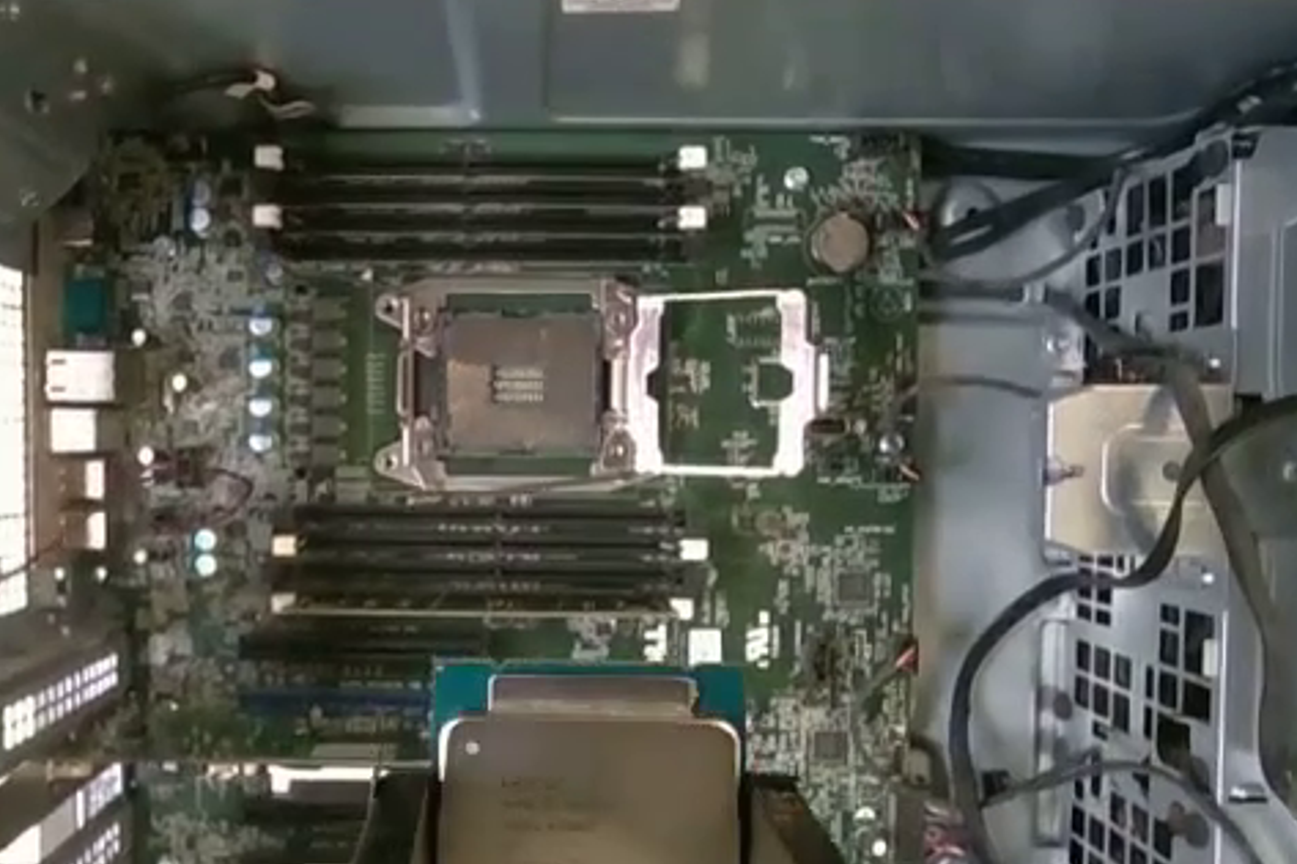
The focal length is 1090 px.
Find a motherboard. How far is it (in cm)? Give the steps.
Pixel: (481, 393)
Edge pixels: (112, 516), (910, 491)
Apparent size = sqrt((910 - 112)^2 + (516 - 491)^2) = 798 px
Actual size: about 29.0 cm
Depth = focal length * actual size / apparent size = 1090 * 29.0 / 798 = 39.6 cm
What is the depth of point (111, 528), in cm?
39.0
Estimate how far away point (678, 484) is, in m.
0.394
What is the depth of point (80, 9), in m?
0.276
